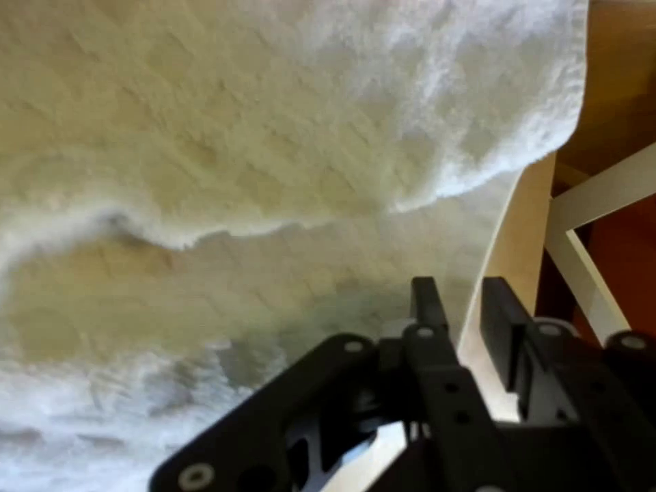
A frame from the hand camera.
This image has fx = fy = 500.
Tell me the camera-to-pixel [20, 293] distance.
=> 13.7 cm
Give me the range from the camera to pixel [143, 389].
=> 15.0 cm
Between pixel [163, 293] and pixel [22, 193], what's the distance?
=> 4.4 cm
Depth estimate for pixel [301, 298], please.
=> 16.4 cm
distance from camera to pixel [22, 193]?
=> 12.6 cm
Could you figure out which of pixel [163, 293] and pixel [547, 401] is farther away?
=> pixel [163, 293]
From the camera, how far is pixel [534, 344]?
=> 11.8 cm
